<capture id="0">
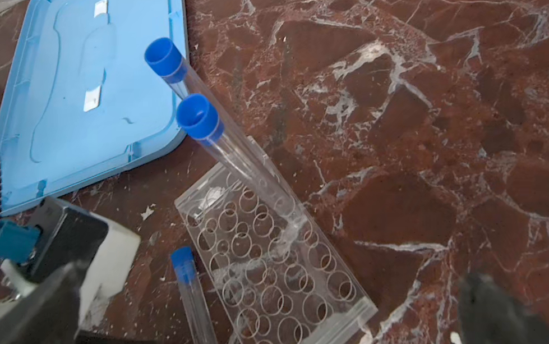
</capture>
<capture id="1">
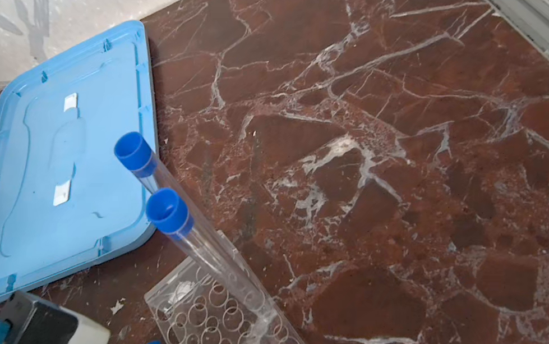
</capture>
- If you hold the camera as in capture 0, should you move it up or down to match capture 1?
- up
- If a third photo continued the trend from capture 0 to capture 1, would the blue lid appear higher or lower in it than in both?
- lower
